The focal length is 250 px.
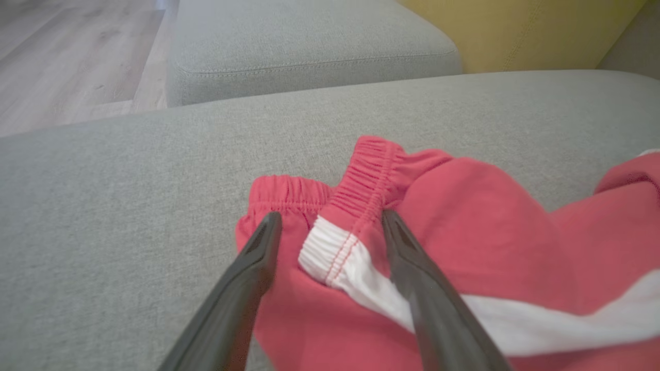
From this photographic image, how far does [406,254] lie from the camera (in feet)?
0.264

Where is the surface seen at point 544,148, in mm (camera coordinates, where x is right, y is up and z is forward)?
(172, 39, 195)

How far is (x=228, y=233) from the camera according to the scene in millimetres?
137

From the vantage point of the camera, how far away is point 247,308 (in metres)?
0.069

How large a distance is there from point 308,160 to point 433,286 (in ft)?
0.414

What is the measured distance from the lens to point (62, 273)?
0.395 ft

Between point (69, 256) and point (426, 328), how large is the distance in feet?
0.570

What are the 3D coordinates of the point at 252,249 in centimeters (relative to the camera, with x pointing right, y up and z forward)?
(-2.6, -1.8, 8.5)

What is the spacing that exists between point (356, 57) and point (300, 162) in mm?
324

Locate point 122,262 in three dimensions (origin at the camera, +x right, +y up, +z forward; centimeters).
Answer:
(-10.6, -3.3, 12.6)

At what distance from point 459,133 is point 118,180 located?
0.253m

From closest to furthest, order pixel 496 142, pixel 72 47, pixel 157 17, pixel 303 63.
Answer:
pixel 496 142 < pixel 303 63 < pixel 72 47 < pixel 157 17

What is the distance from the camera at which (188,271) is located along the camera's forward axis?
0.123 metres

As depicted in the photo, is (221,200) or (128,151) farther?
(128,151)

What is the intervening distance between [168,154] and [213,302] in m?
0.159

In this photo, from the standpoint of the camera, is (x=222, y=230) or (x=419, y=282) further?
(x=222, y=230)

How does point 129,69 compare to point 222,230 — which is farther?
point 129,69

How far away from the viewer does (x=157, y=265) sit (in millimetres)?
125

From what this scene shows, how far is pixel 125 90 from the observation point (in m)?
0.944

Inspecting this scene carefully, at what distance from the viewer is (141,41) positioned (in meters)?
1.262

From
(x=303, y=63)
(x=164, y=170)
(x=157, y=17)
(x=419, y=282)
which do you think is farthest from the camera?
(x=157, y=17)

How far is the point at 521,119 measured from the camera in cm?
22.4

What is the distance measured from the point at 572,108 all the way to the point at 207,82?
453 millimetres
